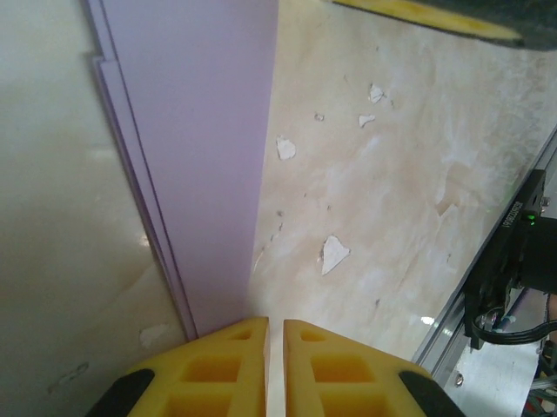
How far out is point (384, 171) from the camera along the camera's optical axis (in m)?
0.131

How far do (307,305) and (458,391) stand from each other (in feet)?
0.761

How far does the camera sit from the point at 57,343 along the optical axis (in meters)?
0.060

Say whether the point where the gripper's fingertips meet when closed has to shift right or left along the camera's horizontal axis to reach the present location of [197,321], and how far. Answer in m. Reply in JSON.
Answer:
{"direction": "left", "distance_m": 0.018}

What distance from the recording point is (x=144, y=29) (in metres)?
0.062

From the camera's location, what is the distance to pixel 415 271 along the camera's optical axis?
169mm

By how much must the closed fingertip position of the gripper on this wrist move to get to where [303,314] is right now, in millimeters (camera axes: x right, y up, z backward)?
(9, 1, -16)

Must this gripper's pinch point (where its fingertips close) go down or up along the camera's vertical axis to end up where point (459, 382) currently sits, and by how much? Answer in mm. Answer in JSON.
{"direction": "down", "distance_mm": 98}

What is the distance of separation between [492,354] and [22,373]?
0.403m

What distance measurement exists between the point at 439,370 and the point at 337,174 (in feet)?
0.612

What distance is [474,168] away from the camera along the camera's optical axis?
208mm

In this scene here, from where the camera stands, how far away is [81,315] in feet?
0.204

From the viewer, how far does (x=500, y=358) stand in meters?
0.383

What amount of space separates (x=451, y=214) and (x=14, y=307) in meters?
0.199

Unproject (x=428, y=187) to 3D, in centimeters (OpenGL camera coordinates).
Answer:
(7.5, 1.2, -16.3)

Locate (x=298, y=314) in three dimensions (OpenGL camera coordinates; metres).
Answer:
(0.008, -0.032, -0.108)

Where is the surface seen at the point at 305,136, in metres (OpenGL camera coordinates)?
(0.009, 0.021, -0.097)

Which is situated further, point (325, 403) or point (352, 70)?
point (352, 70)

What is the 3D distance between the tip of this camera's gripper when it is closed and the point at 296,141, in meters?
0.054

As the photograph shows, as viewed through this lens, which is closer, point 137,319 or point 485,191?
point 137,319

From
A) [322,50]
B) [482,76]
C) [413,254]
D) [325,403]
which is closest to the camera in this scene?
[325,403]

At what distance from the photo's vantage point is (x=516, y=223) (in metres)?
0.278

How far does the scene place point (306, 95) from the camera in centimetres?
9.4

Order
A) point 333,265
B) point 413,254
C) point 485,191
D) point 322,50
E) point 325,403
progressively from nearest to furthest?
1. point 325,403
2. point 322,50
3. point 333,265
4. point 413,254
5. point 485,191

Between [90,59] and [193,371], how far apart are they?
0.205 feet

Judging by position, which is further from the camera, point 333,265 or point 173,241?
point 333,265

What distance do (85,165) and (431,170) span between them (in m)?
0.150
